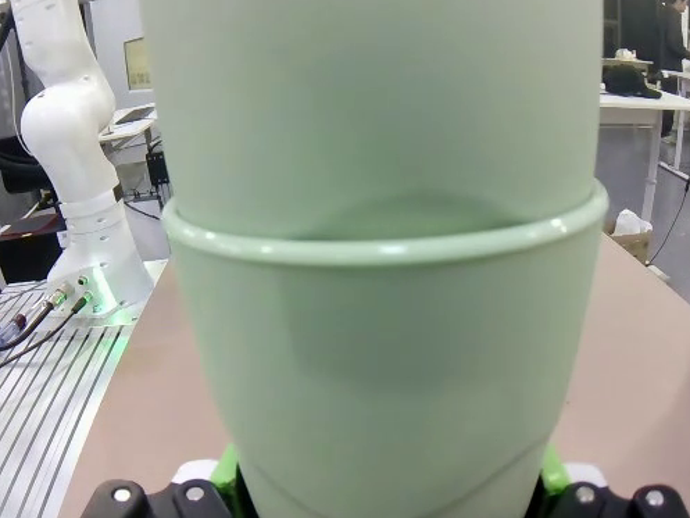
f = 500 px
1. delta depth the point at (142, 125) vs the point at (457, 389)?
225.0 centimetres.
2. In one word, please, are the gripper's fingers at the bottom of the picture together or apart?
Apart
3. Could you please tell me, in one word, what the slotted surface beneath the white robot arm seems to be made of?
Metal
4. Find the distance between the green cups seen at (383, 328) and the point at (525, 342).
2.2 centimetres.
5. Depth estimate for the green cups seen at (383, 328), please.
6.2 centimetres.
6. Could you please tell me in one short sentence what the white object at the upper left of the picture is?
It is a white robot arm.
